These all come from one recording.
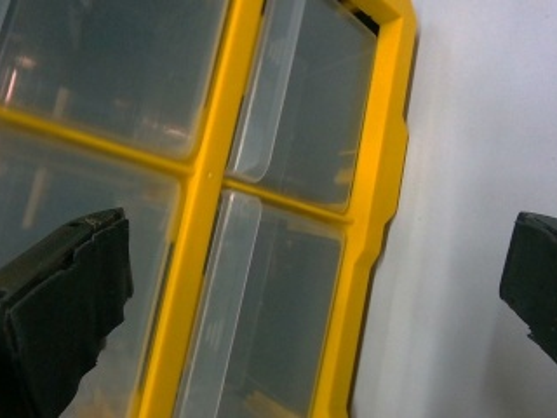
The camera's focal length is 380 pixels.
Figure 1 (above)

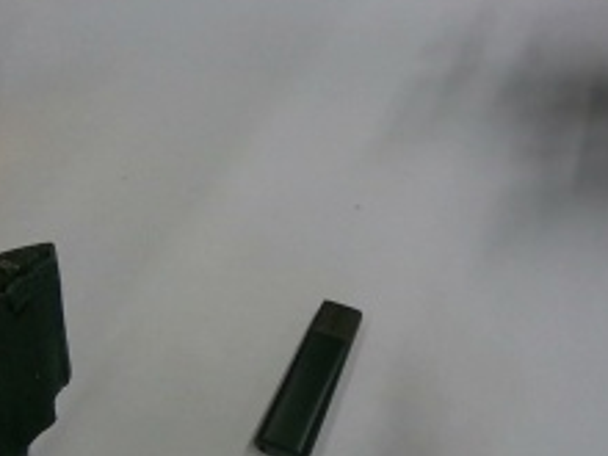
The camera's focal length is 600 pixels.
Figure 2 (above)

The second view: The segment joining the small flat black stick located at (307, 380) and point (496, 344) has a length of 74 millimeters.
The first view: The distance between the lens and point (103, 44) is 135 millimeters.
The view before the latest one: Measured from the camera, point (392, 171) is 211 millimeters away.
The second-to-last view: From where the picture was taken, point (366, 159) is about 210 millimeters away.
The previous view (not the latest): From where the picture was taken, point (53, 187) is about 128 millimeters away.
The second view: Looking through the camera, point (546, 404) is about 207 millimeters away.
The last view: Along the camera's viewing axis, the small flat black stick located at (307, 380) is 202 millimeters out.
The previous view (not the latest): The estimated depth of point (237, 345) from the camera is 168 millimeters.
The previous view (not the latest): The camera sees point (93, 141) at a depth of 133 millimeters.
